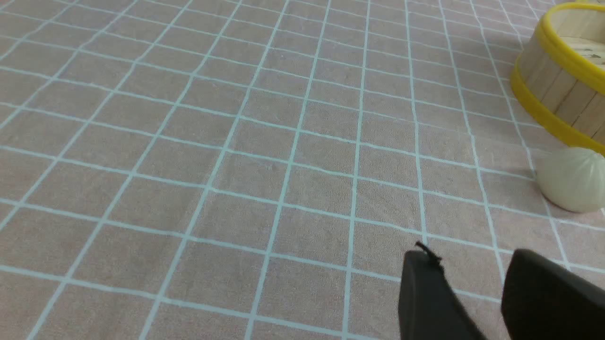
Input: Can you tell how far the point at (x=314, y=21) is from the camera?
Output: about 49.0 cm
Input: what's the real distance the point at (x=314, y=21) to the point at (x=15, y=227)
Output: about 37.2 cm
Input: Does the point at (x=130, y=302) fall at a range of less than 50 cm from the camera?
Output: yes
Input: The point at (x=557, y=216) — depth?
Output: about 32.4 cm
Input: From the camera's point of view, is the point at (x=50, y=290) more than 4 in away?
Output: yes
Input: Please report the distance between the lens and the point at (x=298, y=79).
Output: about 39.3 cm
